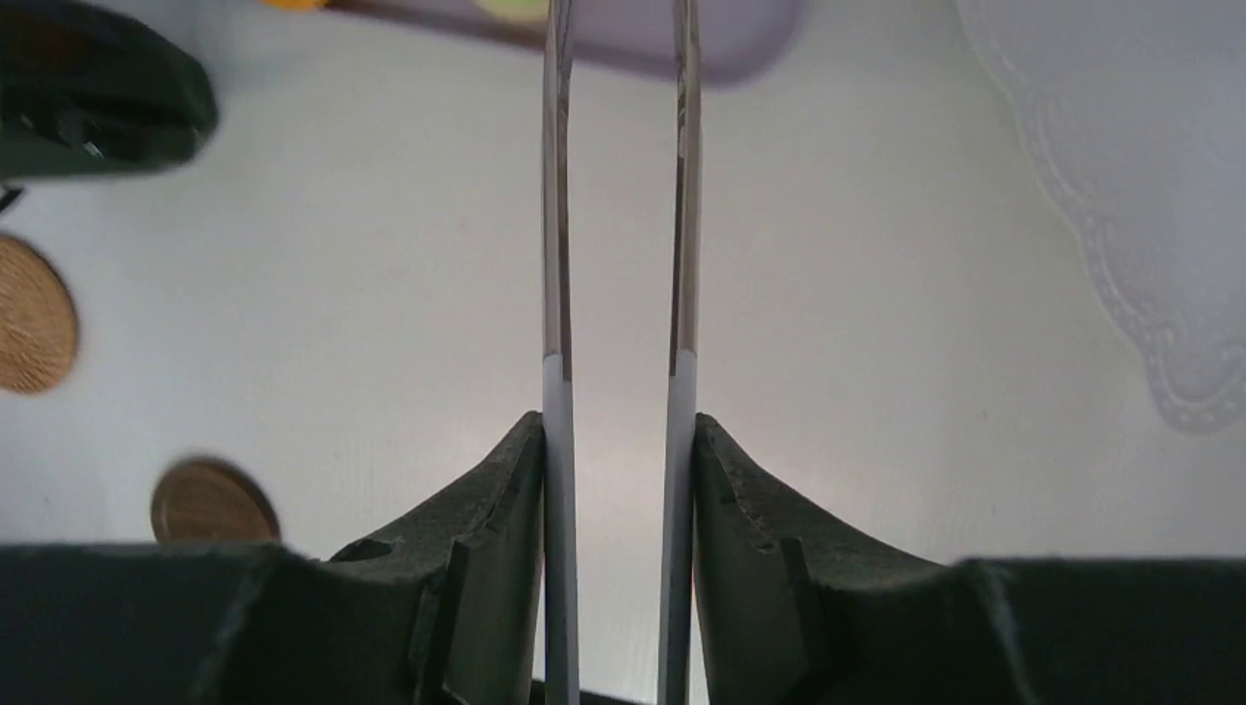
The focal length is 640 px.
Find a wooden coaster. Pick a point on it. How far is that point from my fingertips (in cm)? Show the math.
Where the fingertips would meet: at (621, 424), depth: about 14.9 cm
Wooden coaster: at (37, 304), depth: about 37.3 cm
Forward = object depth - fingertip depth = 37.3 - 14.9 = 22.4 cm
Right of the fingertips: about -35.0 cm
Down from the fingertips: about -4.5 cm
Straight-line distance = sqrt(forward^2 + right^2 + down^2) = sqrt(22.4^2 + (-35.0)^2 + (-4.5)^2) = 41.8 cm
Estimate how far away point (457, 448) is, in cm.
34.2
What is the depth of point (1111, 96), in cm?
24.2
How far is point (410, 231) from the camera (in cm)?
31.7
